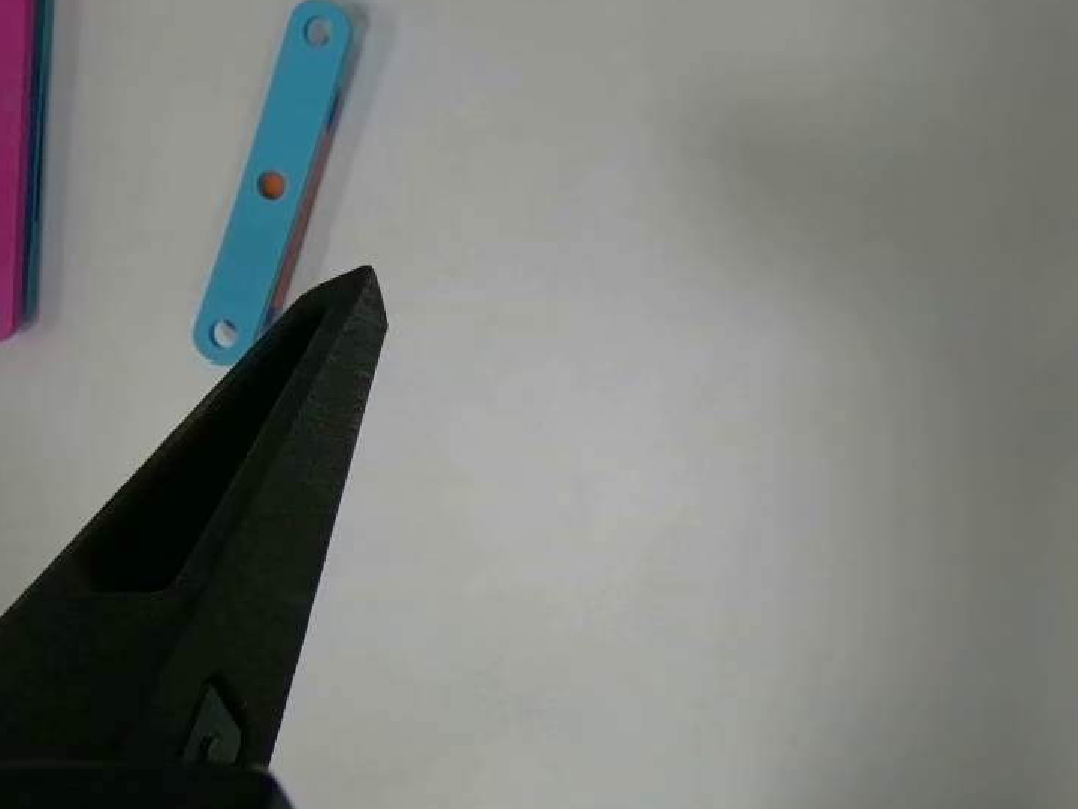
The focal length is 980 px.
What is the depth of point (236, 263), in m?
0.309
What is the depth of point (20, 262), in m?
0.318
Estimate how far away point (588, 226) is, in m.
0.311
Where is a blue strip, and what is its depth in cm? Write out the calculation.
Pixel: (310, 69)
Edge pixels: (221, 363), (332, 3)
Span in pixels = √((332 - 221)² + (363 - 3)²) = 377 px
True span ≈ 11.9 cm
Depth = focal length × true span / span in pixels = 980 × 11.9 / 377 = 30.9 cm
